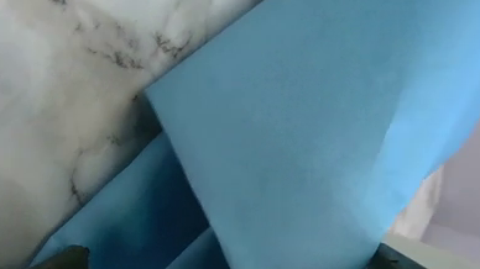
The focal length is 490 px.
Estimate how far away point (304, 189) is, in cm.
12.9
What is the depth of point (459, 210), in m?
0.845
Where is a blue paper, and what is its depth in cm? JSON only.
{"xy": [231, 242], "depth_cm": 12.3}
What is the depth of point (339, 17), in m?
0.165
